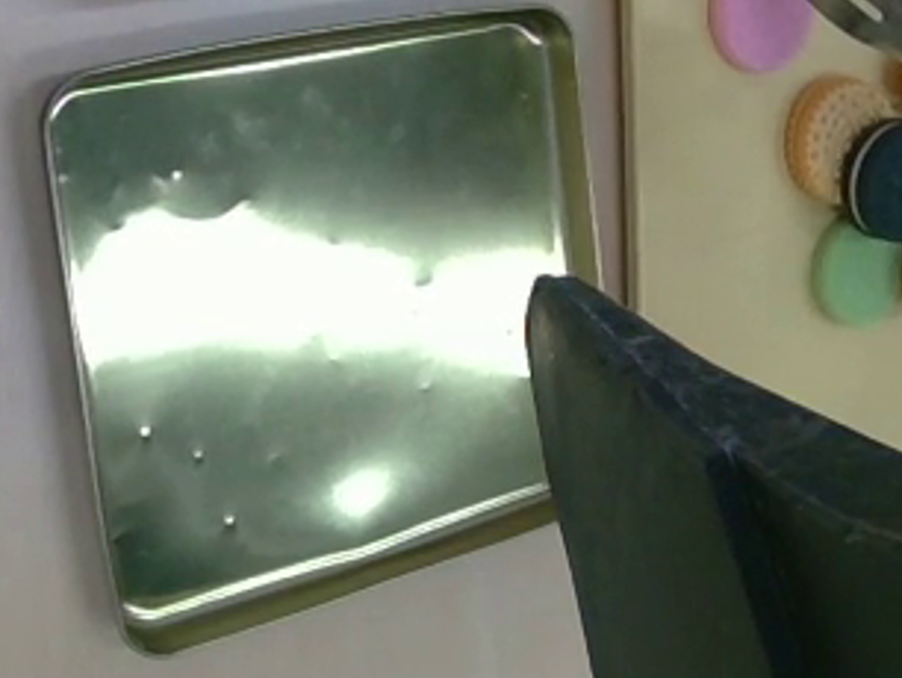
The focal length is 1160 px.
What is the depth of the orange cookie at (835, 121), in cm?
44.1
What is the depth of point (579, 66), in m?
0.389
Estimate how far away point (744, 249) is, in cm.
42.5
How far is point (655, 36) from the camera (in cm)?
39.8
